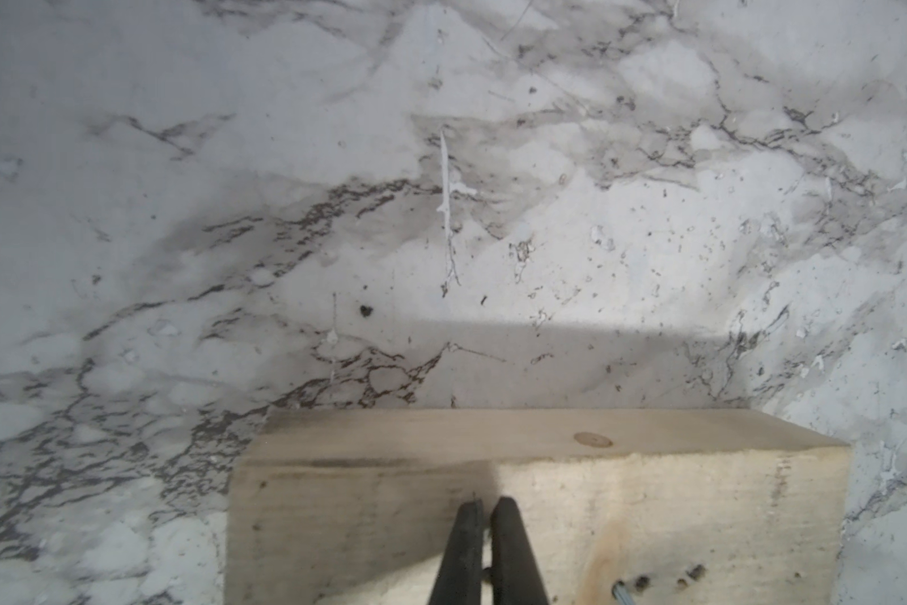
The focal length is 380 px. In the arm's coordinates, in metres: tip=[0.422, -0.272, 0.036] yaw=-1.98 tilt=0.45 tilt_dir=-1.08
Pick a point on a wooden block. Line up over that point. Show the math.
Wooden block: pixel (694, 503)
Spot straight below the gripper: (456, 461)
Gap right in the image ≈ 0.056 m
Gap up in the image ≈ -0.002 m
Image right, in the arm's axes = (cos(yaw), sin(yaw)) = (cos(-1.98), sin(-1.98)) = (-0.398, -0.917)
Image up, in the arm's axes = (-sin(yaw), cos(yaw)) = (0.917, -0.398)
Move = gap right * image right + gap up * image up = 0.056 * (-0.398, -0.917) + (-0.002) * (0.917, -0.398) = (-0.024, -0.051) m
New position = tip + move = (0.422, -0.272) + (-0.024, -0.051) = (0.398, -0.323) m
Length of the move = sqrt((-0.024)^2 + (-0.051)^2) = 0.056 m
Already lined up (within 0.02 m)? 0.056 >= 0.02, so no
